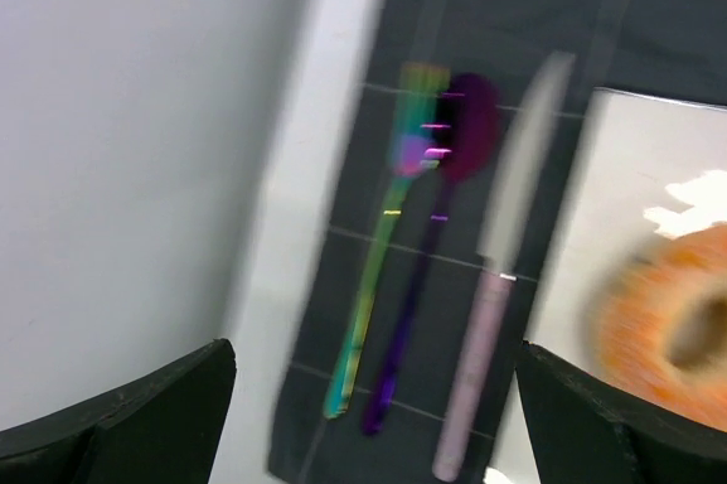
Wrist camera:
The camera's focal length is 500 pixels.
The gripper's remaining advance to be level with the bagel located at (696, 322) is 3.8 centimetres.
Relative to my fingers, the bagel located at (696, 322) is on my right.
